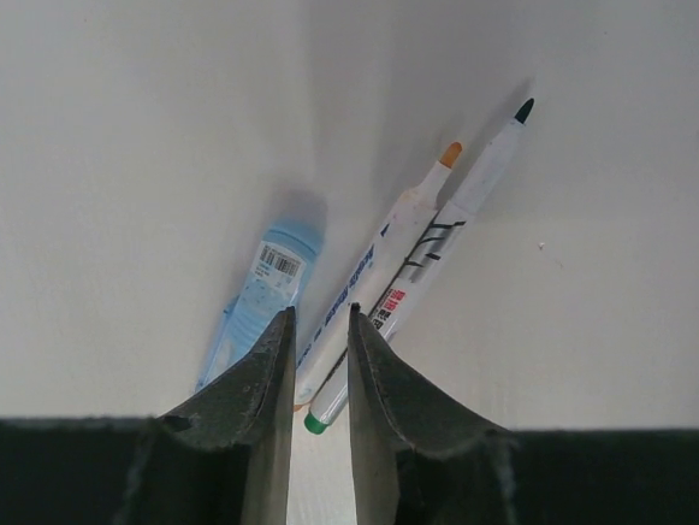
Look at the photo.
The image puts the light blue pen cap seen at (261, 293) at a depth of 17.6 cm.
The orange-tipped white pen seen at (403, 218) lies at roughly 17.0 cm from the camera.
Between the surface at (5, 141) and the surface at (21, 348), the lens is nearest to the surface at (5, 141).
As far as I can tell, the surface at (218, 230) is 18.5 cm from the camera.
